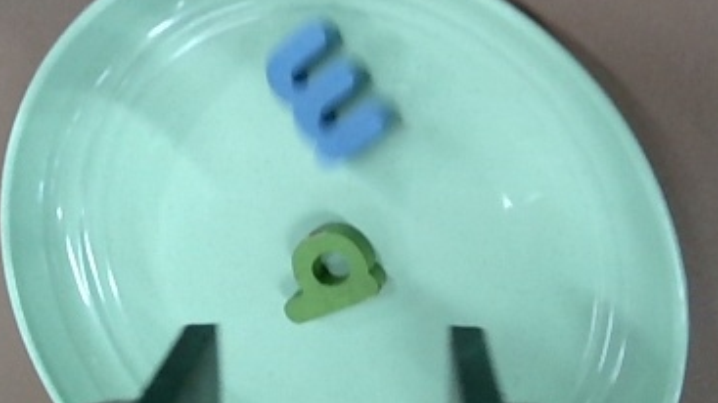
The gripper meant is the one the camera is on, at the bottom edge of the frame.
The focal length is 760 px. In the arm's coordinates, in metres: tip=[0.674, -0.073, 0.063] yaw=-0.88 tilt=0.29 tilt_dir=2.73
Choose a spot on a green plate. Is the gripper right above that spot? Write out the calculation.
Green plate: pixel (96, 216)
Spot straight below the gripper: (399, 269)
Gap right in the picture ~ -0.100 m
Gap up in the picture ~ 0.010 m
Picture right, in the arm's axes = (cos(yaw), sin(yaw)) = (cos(-0.88), sin(-0.88)) = (0.637, -0.771)
Picture up, in the arm's axes = (-sin(yaw), cos(yaw)) = (0.771, 0.637)
Move = gap right * picture right + gap up * picture up = -0.100 * (0.637, -0.771) + 0.010 * (0.771, 0.637) = (-0.056, 0.083) m
Goal = tip + move = (0.674, -0.073) + (-0.056, 0.083) = (0.618, 0.010) m
Length of the move = sqrt((-0.056)**2 + 0.083**2) = 0.100 m
Lined up (within 0.02 m)? 0.100 >= 0.02, so no
